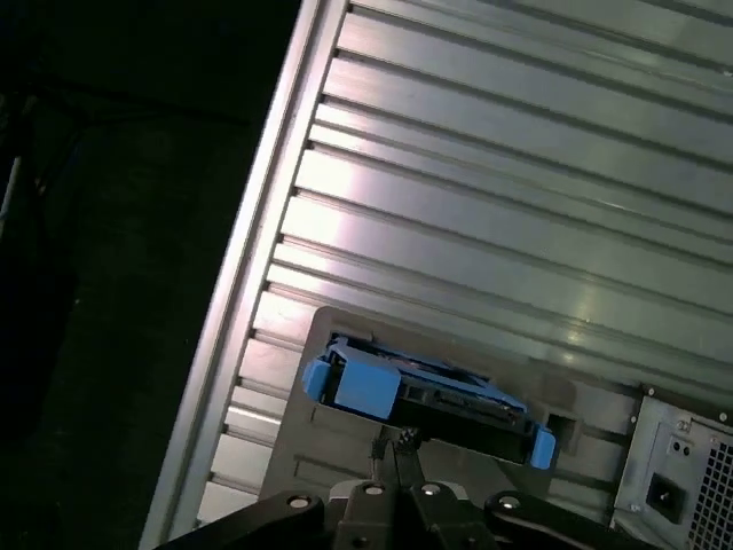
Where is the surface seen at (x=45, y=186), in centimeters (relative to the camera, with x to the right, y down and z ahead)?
(-79.7, -23.3, 111.0)

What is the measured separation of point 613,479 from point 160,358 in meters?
1.070

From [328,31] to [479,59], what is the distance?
0.414 feet

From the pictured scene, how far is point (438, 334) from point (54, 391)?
3.875 feet

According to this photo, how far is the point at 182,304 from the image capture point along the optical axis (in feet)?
3.776

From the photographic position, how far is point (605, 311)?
0.366m

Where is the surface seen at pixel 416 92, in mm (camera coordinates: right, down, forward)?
(40, -153, 368)

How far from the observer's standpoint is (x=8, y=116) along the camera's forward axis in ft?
3.132

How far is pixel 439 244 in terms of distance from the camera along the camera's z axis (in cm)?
36.6

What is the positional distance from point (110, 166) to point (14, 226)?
28.6 cm

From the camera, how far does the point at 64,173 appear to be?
1.159m

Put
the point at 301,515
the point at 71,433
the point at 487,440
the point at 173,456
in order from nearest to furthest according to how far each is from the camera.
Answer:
1. the point at 301,515
2. the point at 487,440
3. the point at 173,456
4. the point at 71,433

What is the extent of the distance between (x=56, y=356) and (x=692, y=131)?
1358mm

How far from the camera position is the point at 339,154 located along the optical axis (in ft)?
1.209

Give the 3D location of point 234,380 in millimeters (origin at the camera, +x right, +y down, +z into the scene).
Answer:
(-106, 81, 362)

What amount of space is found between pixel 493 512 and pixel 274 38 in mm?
1301

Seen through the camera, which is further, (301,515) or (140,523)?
(140,523)

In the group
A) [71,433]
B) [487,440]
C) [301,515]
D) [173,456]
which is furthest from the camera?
[71,433]

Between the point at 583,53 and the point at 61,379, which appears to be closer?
the point at 583,53

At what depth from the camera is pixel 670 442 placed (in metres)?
0.331

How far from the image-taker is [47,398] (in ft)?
3.751

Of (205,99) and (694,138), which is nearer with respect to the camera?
(694,138)

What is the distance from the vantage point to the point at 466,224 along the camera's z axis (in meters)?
0.366
